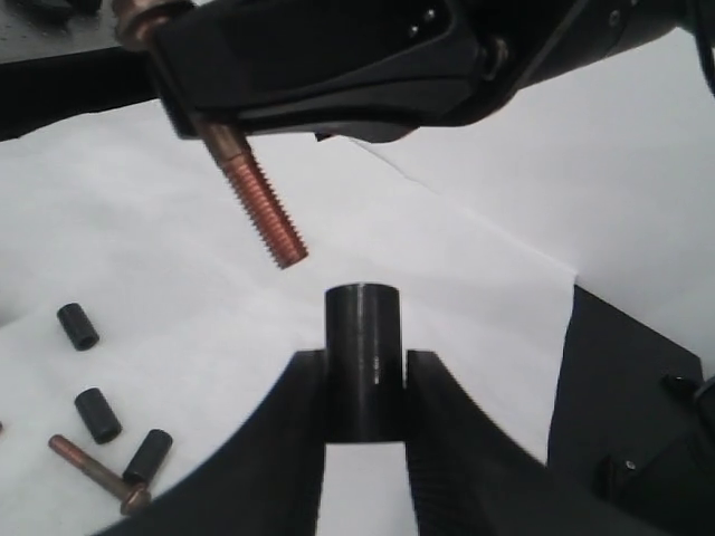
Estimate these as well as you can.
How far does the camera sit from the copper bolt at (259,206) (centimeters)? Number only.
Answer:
10.8
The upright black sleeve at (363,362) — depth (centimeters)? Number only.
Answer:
11.4
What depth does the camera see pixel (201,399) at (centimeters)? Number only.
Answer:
42.0
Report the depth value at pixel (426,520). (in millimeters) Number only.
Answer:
94
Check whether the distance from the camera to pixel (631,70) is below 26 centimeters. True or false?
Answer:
false
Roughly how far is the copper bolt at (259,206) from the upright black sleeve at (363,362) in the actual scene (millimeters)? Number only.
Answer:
38
